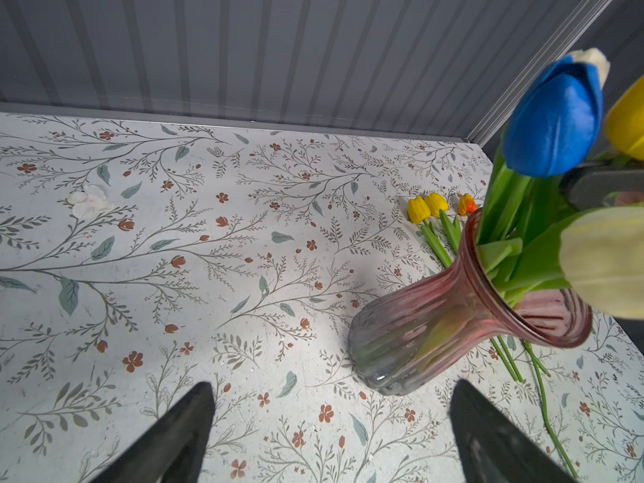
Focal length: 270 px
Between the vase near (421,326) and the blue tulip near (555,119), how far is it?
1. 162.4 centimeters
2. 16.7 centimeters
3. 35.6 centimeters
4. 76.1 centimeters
2
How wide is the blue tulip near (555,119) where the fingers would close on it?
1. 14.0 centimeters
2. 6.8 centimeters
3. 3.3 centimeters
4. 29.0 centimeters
3
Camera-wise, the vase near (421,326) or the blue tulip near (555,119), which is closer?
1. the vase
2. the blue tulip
2
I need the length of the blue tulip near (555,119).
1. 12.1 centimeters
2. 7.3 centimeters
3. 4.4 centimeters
2
